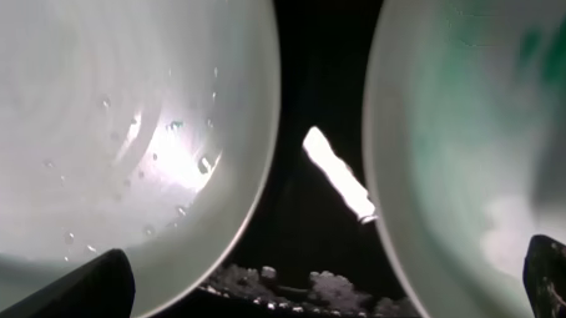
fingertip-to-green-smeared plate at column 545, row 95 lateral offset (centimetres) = 5.6 right
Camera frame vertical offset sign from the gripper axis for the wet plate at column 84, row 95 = up
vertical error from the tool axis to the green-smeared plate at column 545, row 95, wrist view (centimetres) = 3.8 up
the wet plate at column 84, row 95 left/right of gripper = left
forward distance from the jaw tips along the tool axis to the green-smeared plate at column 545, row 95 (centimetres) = 2.1
